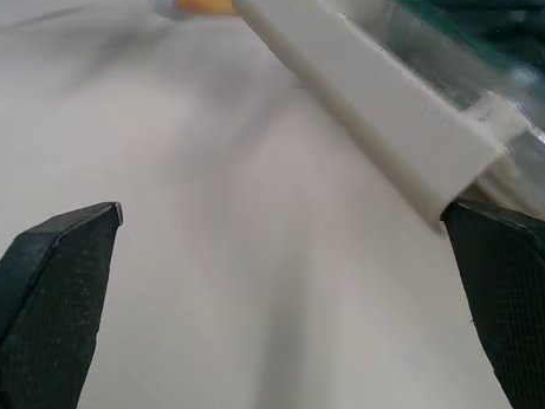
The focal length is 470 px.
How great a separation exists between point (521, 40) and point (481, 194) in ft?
1.161

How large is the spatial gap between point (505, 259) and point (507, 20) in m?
0.358

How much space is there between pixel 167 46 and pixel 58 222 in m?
0.284

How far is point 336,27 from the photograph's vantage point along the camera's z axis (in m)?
0.128

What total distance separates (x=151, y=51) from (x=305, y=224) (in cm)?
18.6

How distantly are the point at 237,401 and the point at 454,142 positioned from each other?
109 mm

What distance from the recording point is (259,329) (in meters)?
0.177

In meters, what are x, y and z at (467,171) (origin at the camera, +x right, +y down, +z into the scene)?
(0.040, -0.007, 0.096)

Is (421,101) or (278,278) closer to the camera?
(421,101)

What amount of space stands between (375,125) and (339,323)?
0.325 feet

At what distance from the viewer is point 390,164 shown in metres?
0.108

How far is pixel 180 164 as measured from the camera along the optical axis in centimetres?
24.0

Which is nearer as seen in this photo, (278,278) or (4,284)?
(4,284)

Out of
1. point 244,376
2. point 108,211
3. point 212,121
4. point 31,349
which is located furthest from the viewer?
point 212,121

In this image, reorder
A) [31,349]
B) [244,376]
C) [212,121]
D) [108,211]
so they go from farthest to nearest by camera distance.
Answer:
[212,121] > [244,376] > [108,211] > [31,349]

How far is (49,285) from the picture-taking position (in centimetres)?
6.8

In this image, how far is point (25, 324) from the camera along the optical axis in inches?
2.41

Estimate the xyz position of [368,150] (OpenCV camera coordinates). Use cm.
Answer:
(2.4, -1.3, 11.5)

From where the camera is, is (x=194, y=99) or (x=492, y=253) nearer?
(x=492, y=253)

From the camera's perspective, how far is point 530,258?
0.071m

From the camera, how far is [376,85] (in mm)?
114

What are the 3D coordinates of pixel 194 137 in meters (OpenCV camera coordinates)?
(-0.044, -0.038, 0.259)

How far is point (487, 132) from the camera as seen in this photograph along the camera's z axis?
9.8 centimetres
